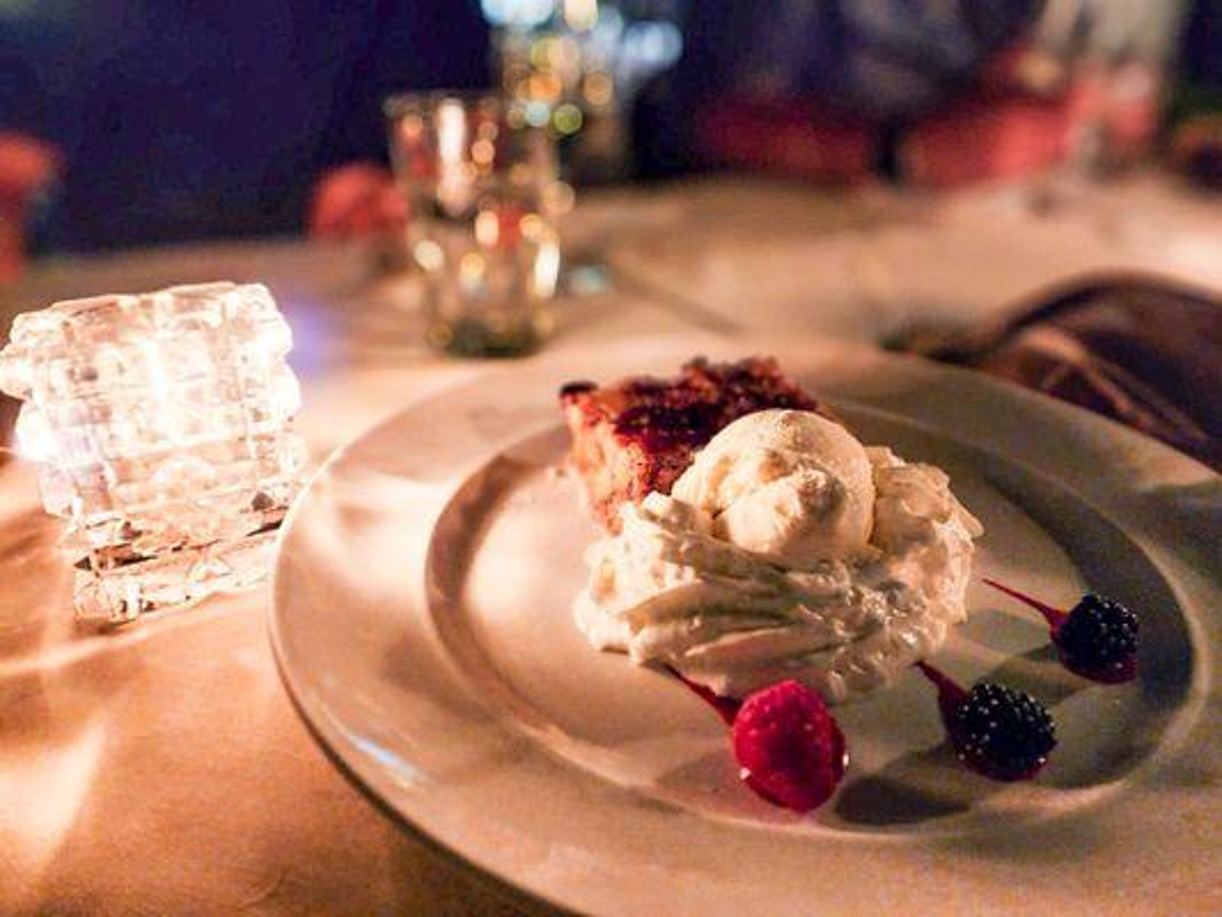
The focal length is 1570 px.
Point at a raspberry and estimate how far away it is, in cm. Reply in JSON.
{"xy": [789, 746], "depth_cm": 29.5}
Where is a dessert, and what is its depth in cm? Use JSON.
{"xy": [796, 571], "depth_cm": 33.4}
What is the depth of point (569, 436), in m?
0.413
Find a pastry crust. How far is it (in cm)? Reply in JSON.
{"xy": [663, 425], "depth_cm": 38.6}
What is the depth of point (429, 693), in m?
0.309
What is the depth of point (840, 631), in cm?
32.6
